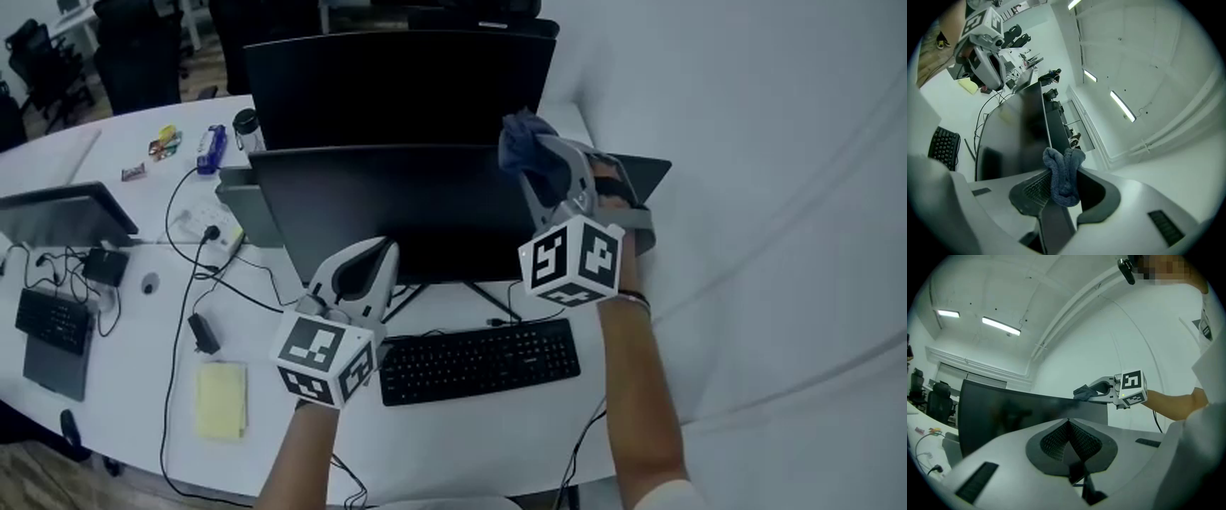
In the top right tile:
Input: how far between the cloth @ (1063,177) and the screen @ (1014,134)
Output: ~17.0 cm
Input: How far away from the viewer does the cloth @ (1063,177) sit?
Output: Close to 8.5 cm.
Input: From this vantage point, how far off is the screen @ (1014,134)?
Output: It's roughly 17.8 cm from the lens.
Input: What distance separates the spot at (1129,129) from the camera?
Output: Roughly 240.6 cm.
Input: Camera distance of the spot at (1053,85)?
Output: I'd say 453.9 cm.
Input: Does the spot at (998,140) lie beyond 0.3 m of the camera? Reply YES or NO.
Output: NO
